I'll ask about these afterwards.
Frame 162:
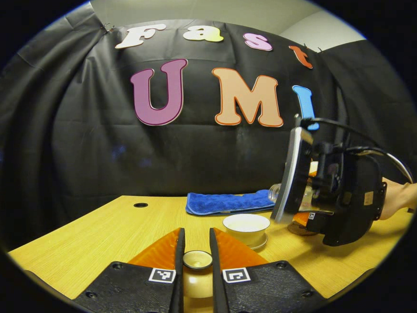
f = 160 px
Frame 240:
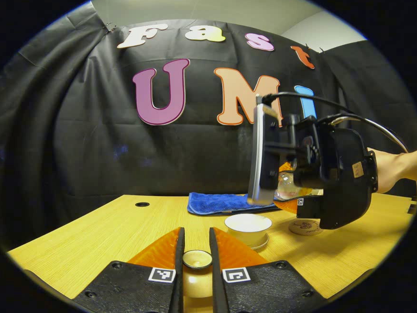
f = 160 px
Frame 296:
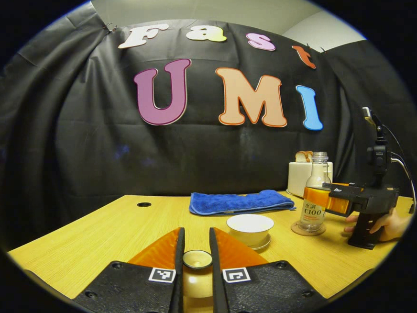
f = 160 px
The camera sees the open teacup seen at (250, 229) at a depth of 22.8 centimeters.
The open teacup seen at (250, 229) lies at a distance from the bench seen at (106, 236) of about 29.9 centimeters.
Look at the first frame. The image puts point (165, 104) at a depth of 58.0 centimeters.
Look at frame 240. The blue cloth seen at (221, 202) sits 43.0 centimeters from the camera.
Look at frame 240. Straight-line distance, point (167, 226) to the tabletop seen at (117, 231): 12.8 centimeters.
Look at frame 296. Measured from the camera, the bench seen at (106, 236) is 23.6 centimeters away.
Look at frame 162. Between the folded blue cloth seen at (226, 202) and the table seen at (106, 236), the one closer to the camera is the table.
